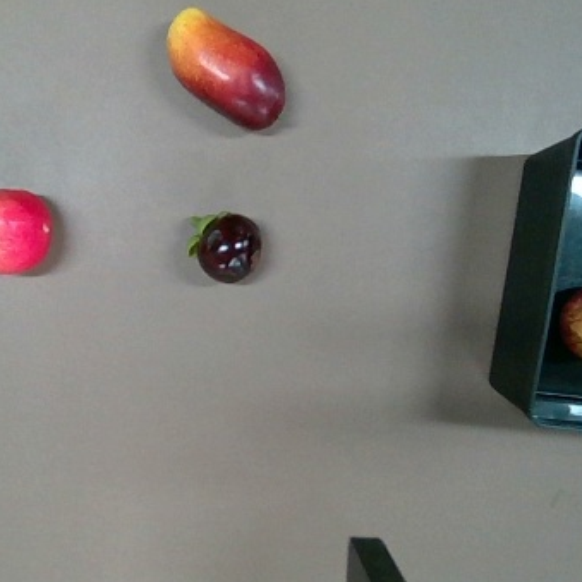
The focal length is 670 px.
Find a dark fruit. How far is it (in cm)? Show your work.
Position in the image: (229, 246)
Edges: (206, 273), (251, 222)
Size in the image = √((251 − 206)² + (273 − 222)²) = 68 px
True size ≈ 6.0 cm
Depth = focal length × true size / size in the image = 670 × 6.0 / 68 = 59.1 cm
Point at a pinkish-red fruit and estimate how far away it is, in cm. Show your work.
Position in the image: (6, 230)
Edges: (4, 189), (4, 273)
Size in the image = 273 − 189 = 84 px
True size ≈ 7.2 cm
Depth = focal length × true size / size in the image = 670 × 7.2 / 84 = 57.4 cm
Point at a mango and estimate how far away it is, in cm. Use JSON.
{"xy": [225, 66], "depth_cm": 55.3}
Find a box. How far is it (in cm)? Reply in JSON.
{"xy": [517, 285], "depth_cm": 59.7}
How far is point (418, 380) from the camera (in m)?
0.64
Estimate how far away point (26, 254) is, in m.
0.58
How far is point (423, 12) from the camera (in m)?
0.60
